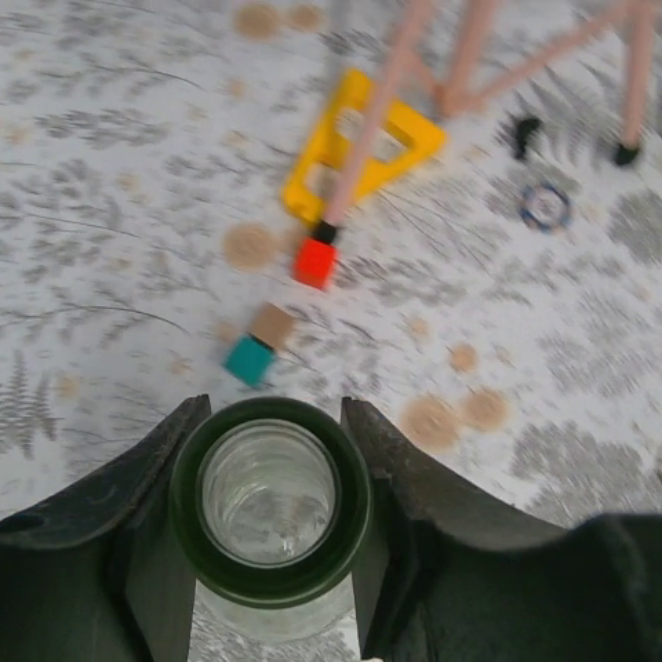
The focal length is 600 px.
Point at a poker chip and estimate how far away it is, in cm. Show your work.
Location: (544, 200)
Endpoints: (522, 207), (570, 207)
Size in pixels = 570 - 522 = 48 px
True size ≈ 3.7 cm
Depth = focal length * true size / size in pixels = 600 * 3.7 / 48 = 46.2 cm
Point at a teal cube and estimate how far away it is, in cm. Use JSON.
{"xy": [251, 357], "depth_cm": 39.2}
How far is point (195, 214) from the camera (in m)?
0.446
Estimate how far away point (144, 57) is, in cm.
48.1
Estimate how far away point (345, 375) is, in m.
0.415
